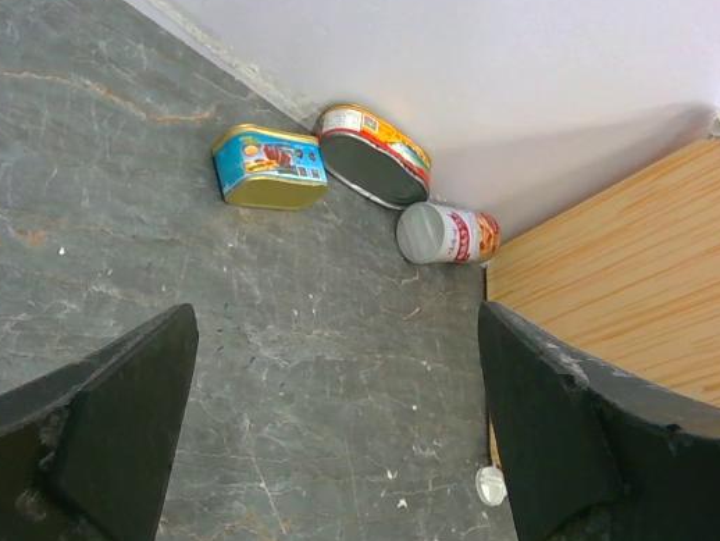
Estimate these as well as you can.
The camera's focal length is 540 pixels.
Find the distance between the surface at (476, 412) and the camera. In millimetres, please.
587

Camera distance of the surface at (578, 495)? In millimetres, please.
89

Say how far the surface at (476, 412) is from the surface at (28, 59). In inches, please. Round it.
21

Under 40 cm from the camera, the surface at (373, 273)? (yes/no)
No

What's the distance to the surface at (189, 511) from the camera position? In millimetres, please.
343

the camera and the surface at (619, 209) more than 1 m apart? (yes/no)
No

